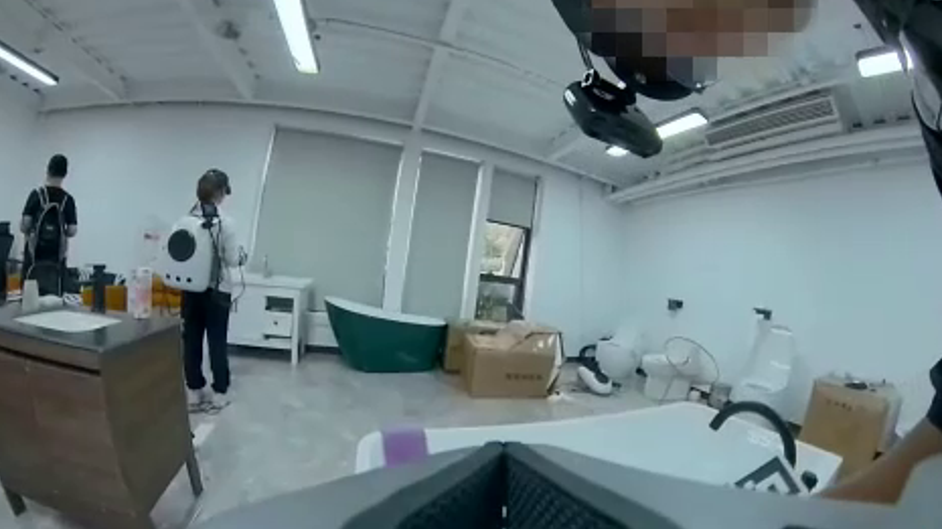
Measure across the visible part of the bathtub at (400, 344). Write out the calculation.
True span ≈ 109.2 cm
Edges: (333, 330), (440, 353)
Span in the image = √((440 - 333)² + (353 - 330)²) = 109 px
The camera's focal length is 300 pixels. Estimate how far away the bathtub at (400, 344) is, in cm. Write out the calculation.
Depth = focal length · true span / span in the image = 300 · 109.2 / 109 = 300.6 cm
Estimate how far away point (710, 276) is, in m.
3.222
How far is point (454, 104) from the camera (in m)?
2.991
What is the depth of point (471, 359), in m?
2.668
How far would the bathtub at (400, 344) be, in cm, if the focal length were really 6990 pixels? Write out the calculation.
Depth = focal length · true span / span in the image = 6990 · 109.2 / 109 = 7002.8 cm
